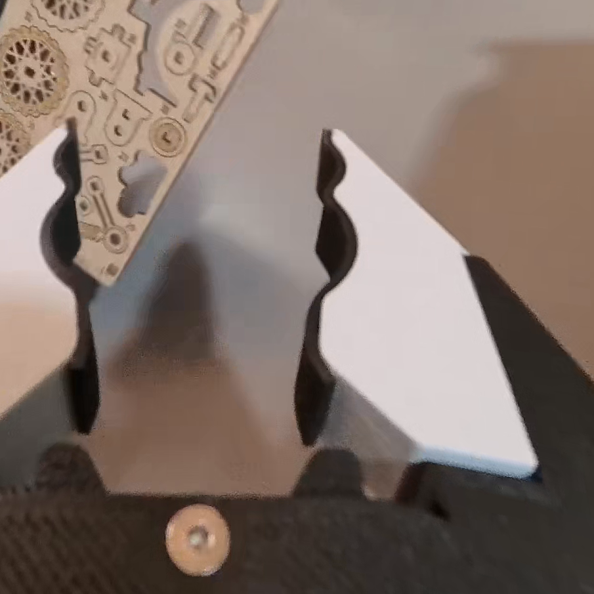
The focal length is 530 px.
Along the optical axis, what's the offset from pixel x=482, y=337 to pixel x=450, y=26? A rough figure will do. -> That's about 8 inches.
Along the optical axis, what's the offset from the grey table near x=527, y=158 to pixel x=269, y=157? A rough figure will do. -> That's about 2 inches.
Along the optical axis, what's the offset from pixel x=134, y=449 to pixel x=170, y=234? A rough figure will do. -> That's about 2 inches.
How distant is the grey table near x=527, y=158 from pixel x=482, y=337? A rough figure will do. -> Roughly 7 inches.
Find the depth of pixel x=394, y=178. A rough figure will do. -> Estimated at 9 inches.
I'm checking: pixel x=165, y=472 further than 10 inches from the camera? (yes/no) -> no
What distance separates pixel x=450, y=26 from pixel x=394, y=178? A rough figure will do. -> About 4 inches apart.
